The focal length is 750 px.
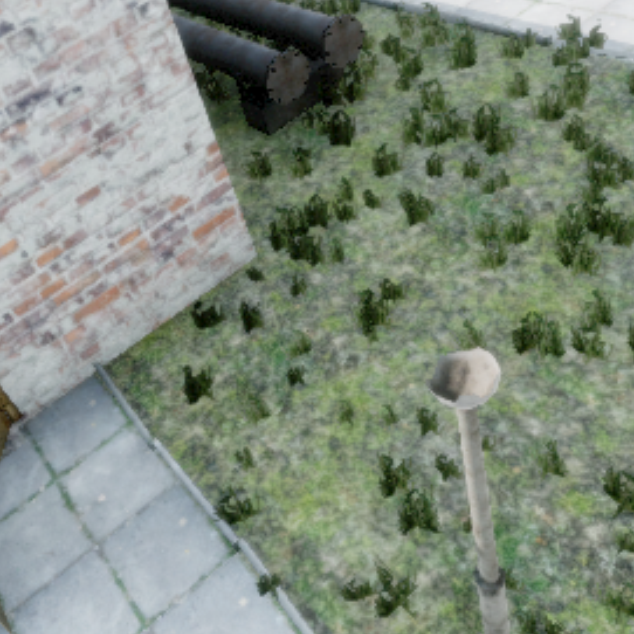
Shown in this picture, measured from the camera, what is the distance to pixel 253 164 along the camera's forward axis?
34.1 feet

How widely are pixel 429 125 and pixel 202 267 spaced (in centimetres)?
392

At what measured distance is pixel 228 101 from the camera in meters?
12.3

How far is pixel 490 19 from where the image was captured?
1214 cm

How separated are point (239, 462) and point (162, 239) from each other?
267 cm

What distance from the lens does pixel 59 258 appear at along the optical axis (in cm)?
757

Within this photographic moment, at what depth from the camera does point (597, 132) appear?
383 inches

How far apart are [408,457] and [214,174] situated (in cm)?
371

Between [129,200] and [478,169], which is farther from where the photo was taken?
[478,169]

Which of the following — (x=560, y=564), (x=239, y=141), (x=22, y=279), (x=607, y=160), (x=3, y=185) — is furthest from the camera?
(x=239, y=141)

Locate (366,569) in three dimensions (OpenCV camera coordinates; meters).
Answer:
(0.35, 2.07, 6.52)

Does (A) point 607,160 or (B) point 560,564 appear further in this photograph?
(A) point 607,160

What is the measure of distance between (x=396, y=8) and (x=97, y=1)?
7.74m

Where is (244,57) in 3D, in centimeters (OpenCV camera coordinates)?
(-108, -377, 1055)

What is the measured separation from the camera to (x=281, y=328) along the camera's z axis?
28.0 ft

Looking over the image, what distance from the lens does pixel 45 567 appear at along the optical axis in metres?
7.03

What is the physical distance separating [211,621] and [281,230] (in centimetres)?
465

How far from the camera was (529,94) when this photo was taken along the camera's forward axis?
1055 centimetres

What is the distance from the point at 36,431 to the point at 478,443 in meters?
5.90

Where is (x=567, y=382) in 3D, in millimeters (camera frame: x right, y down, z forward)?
(2220, 565, 7398)

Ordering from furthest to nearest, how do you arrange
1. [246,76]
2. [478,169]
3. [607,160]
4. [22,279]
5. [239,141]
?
[239,141] → [246,76] → [478,169] → [607,160] → [22,279]

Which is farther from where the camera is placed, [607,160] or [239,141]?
[239,141]

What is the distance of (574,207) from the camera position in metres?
8.31
